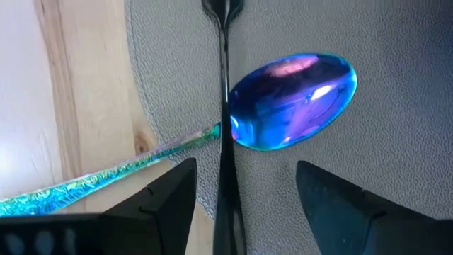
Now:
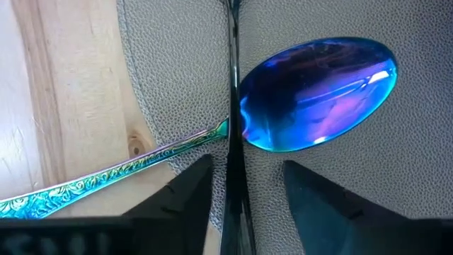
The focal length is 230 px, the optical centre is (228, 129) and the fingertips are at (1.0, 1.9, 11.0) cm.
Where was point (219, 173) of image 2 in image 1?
[212, 170]
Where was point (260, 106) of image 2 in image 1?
[246, 111]
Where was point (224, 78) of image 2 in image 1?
[216, 88]
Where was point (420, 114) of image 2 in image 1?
[387, 116]
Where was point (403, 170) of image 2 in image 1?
[374, 165]
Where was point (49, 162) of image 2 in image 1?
[68, 159]
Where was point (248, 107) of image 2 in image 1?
[237, 112]
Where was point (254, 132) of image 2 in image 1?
[242, 133]
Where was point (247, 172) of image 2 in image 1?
[237, 169]
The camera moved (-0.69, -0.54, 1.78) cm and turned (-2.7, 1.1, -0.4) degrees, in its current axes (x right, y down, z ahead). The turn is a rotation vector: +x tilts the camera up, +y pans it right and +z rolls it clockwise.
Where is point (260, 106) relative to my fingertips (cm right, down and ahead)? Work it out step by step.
Same point in image 1: (246, 111)
Lens distortion: small
Corrected for the turn = (246, 111) rotated by (2.7, -1.1, 0.4) degrees = (242, 100)
Disparity in x = 242 - 260 = -18 px
Pixels from centre = 242 - 228 = 14 px
Depth = (focal length · move right - pixels from centre · move ahead) / disparity = (230 · (-0.69) - 14 · 1.78) / (-18) = (-158.7 - 24.92) / (-18) = -183.62 / (-18) = 10.2 cm
Right of the camera = (x - centre x) · depth / focal length = (260 - 228) · 10.2 / 230 = 1.4 cm
Down from the camera = (y - centre y) · depth / focal length = (106 - 129) · 10.2 / 230 = -1.0 cm
Offset = (right, down, depth) - fingertips = (1.4, -1.0, 10.2) - (1.0, 1.9, 11.0) = (0.4, -2.9, -0.8) cm
Is that point where the fingertips would close? no
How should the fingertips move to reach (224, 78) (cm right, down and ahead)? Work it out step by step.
Same point in image 1: (216, 88)
Lens distortion: small
Corrected for the turn = (216, 88) rotated by (2.7, -1.1, 0.4) degrees = (212, 77)
Disparity in x = 212 - 224 = -12 px
Pixels from centre = 212 - 228 = -16 px
Depth = (focal length · move right - pixels from centre · move ahead) / disparity = (230 · (-0.69) - (-16) · 1.78) / (-12) = (-158.7 - (-28.48)) / (-12) = -130.22 / (-12) = 10.9 cm
Right of the camera = (x - centre x) · depth / focal length = (224 - 228) · 10.9 / 230 = -0.2 cm
Down from the camera = (y - centre y) · depth / focal length = (78 - 129) · 10.9 / 230 = -2.4 cm
Offset = (right, down, depth) - fingertips = (-0.2, -2.4, 10.9) - (1.0, 1.9, 11.0) = (-1.2, -4.3, -0.1) cm
Is that point where the fingertips would close? no
